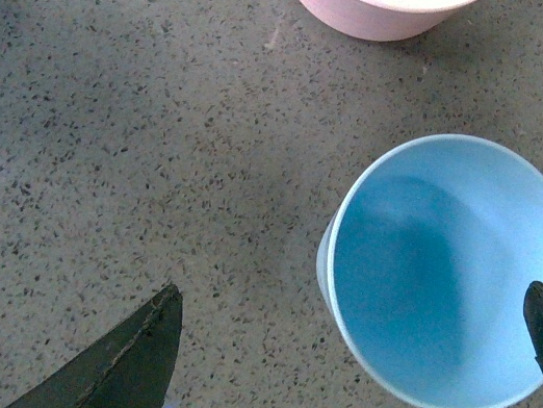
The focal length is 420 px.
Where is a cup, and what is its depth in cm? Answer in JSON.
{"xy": [436, 244], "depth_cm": 18.7}
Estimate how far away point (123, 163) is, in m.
0.18
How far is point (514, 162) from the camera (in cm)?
12.5
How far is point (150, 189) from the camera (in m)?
0.18
